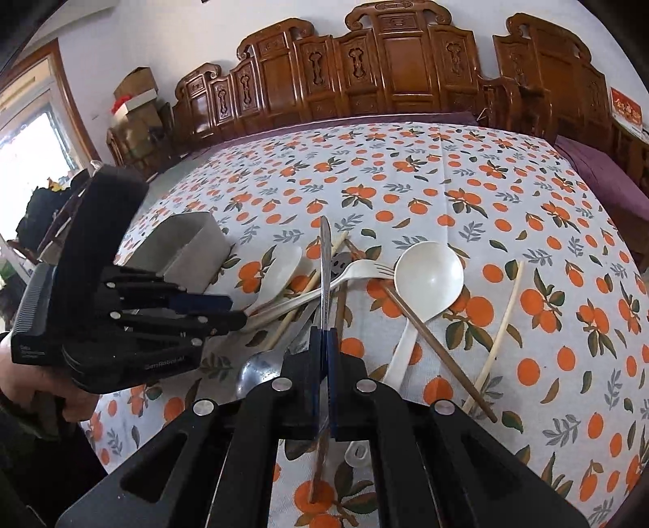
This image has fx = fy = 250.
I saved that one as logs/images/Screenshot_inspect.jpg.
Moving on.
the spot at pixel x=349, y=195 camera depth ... 321 mm
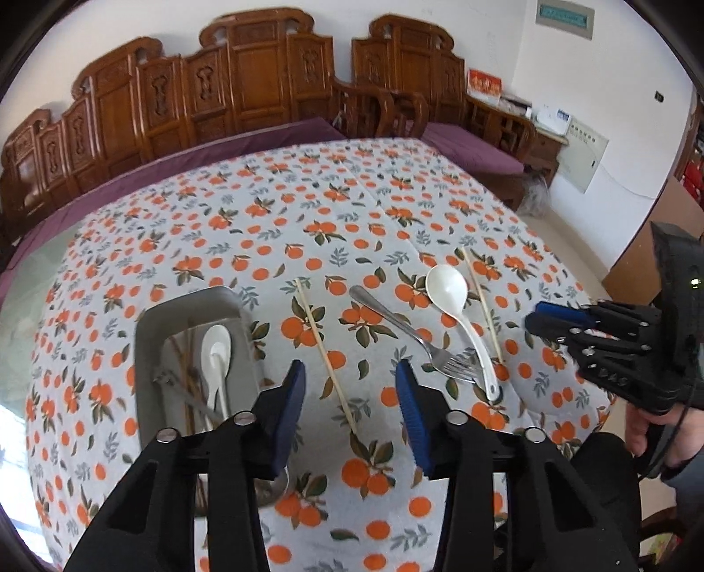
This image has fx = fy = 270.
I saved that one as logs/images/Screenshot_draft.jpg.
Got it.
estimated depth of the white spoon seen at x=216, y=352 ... 246 mm
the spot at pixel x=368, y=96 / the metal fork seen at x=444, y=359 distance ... 885 mm
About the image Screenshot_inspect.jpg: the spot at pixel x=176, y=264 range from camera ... 220 mm
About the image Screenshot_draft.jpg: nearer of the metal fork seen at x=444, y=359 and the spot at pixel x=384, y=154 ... the metal fork seen at x=444, y=359
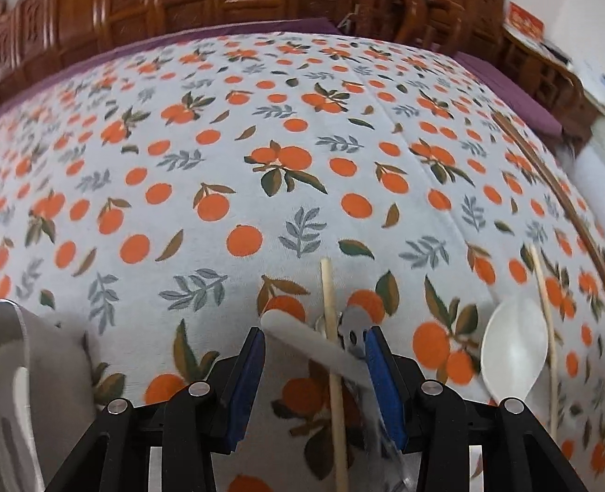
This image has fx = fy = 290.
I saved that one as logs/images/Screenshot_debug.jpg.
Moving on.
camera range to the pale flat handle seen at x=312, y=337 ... 132 mm
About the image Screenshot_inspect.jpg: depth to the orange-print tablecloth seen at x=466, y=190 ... 274 mm
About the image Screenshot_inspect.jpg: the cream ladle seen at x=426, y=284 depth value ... 179 mm
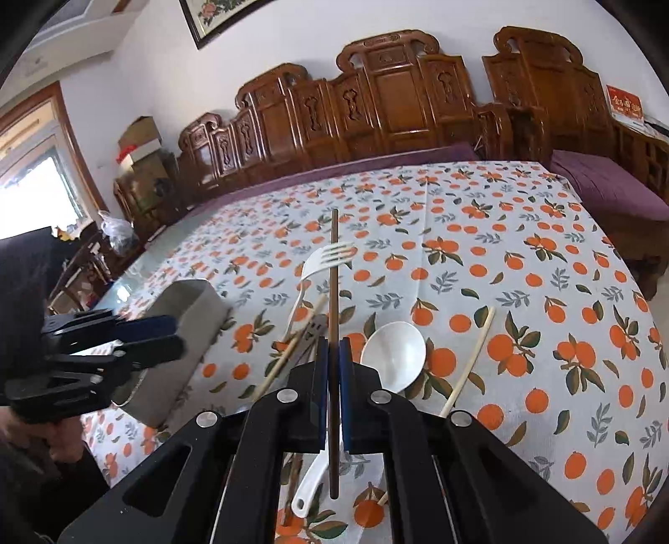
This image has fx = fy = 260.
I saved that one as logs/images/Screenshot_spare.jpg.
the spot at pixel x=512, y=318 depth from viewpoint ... 196 mm
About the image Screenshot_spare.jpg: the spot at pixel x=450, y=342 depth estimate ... 205 mm
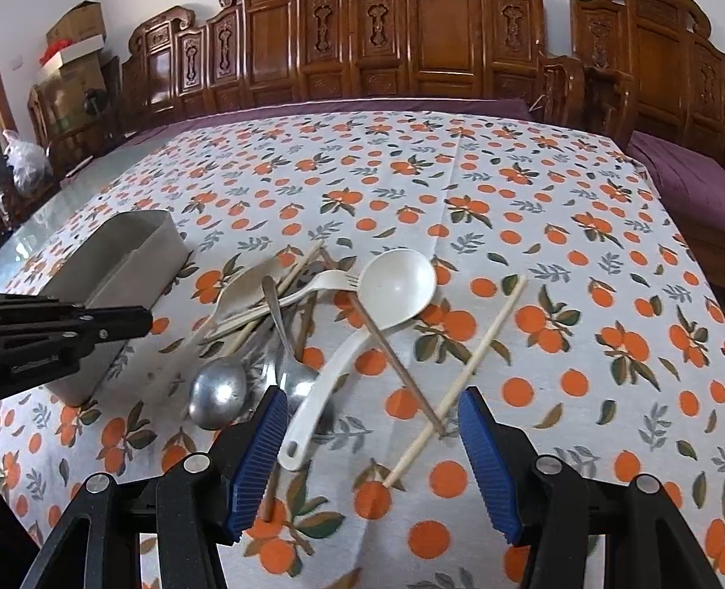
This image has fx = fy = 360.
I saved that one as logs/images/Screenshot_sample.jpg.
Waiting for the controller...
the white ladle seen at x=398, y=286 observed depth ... 253 mm
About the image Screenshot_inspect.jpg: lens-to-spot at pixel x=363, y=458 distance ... 122 mm
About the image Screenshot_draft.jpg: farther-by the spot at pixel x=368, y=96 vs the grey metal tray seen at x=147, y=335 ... 501 mm
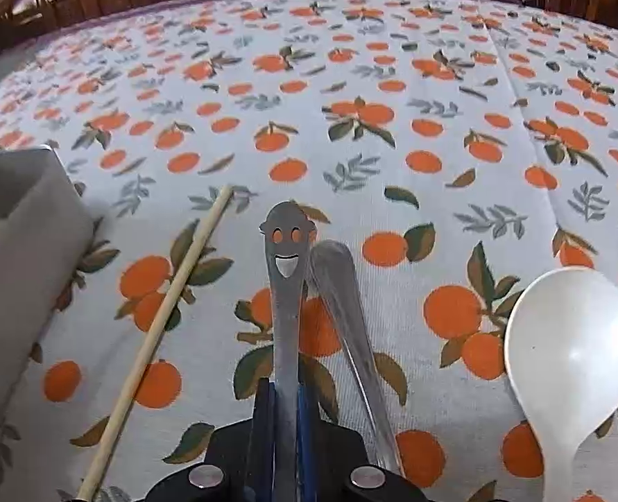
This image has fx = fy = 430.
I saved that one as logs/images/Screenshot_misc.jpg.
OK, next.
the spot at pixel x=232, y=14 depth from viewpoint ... 493 mm
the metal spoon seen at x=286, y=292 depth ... 142 mm
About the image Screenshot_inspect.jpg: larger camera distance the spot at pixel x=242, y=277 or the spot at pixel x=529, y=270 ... the spot at pixel x=242, y=277
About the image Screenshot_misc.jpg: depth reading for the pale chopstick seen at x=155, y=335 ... 172 mm
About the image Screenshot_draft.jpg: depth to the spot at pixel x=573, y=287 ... 369 mm
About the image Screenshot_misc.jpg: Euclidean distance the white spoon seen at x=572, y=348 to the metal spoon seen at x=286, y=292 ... 109 mm
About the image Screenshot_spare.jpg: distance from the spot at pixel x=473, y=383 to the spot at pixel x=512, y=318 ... 78 mm
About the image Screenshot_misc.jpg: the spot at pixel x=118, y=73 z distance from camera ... 401 mm
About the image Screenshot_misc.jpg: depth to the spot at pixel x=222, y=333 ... 170 mm
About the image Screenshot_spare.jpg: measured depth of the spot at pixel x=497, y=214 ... 321 mm
